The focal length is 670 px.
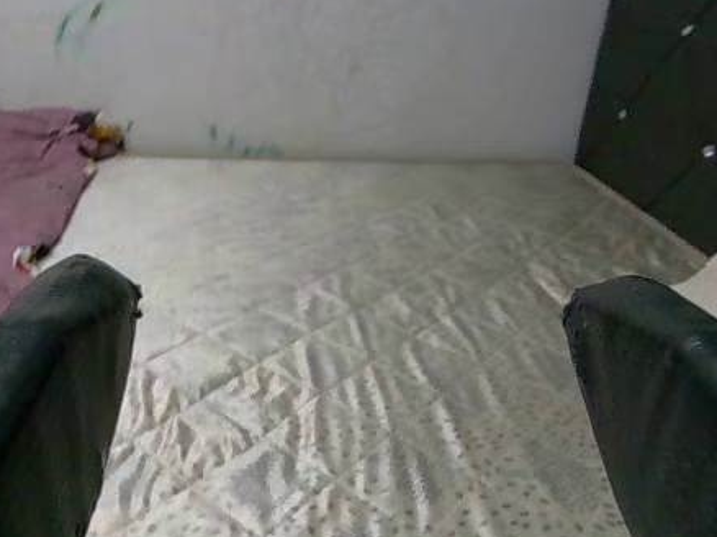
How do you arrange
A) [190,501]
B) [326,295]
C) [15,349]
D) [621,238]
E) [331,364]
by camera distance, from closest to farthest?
[15,349], [190,501], [331,364], [326,295], [621,238]

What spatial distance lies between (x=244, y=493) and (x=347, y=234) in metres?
0.624

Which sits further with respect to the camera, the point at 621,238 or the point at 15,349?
the point at 621,238

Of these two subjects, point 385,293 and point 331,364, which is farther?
point 385,293

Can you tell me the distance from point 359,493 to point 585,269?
26.01 inches

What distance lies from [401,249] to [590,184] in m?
0.572

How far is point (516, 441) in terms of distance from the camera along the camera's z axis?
735 millimetres

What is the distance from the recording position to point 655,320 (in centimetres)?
8.6

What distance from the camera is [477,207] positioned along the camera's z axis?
1.338 metres

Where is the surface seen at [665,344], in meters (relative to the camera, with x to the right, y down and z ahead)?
(0.035, 0.009, 0.081)

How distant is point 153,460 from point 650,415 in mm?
637

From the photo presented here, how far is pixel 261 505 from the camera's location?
0.614m

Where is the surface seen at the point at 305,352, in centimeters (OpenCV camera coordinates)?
(-6.8, 10.6, 84.1)

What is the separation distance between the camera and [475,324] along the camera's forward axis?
944 mm

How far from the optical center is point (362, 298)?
38.49 inches

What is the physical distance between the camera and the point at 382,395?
778 millimetres

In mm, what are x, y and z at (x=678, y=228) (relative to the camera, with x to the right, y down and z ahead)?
(582, -73, 1279)

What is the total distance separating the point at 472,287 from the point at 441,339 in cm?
17.2

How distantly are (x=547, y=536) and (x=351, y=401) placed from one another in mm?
245

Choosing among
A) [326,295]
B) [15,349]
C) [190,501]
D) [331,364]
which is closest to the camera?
[15,349]

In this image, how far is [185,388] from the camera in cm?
75.1

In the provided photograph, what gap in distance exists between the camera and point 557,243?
4.003 ft

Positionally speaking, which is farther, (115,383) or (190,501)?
(190,501)
